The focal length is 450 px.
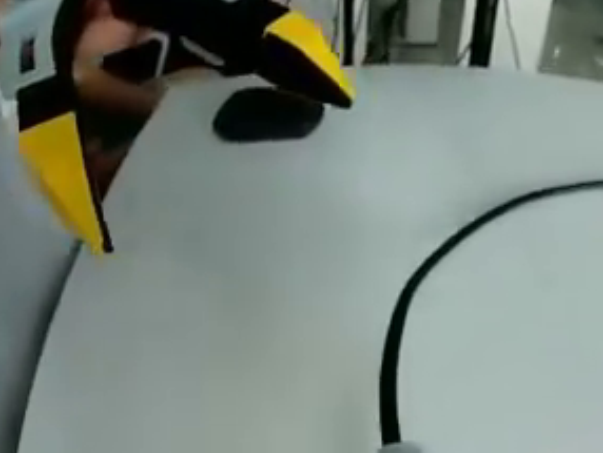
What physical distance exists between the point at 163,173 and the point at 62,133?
0.788 ft

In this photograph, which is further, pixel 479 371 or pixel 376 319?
pixel 376 319

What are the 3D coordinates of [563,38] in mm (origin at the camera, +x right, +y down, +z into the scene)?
(2246, -1844, 3339)

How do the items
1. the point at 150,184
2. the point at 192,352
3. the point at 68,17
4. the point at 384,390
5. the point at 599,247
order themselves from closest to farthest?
the point at 68,17 < the point at 384,390 < the point at 192,352 < the point at 599,247 < the point at 150,184

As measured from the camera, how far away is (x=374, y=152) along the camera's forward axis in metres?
0.360

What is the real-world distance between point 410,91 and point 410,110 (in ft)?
0.166

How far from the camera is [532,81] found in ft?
1.594

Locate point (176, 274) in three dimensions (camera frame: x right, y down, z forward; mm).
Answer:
(-80, 28, 274)

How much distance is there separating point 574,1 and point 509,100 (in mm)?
5219

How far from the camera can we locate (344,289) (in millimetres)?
250

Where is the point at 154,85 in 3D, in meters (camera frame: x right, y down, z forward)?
(-0.319, -0.307, 0.893)

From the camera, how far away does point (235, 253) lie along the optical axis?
28.3 cm

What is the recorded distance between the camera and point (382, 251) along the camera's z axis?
0.888ft

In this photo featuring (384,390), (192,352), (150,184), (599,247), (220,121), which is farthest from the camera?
(220,121)

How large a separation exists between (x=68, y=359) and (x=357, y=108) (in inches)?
13.08

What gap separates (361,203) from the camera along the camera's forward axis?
309 millimetres

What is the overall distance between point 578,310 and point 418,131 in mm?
219

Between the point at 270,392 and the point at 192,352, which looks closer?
the point at 270,392

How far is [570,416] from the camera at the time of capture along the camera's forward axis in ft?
0.563

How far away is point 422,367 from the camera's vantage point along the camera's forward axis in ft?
0.672

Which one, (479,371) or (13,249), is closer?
(479,371)

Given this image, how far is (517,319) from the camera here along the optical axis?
22.1cm

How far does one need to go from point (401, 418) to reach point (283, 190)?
19.1cm
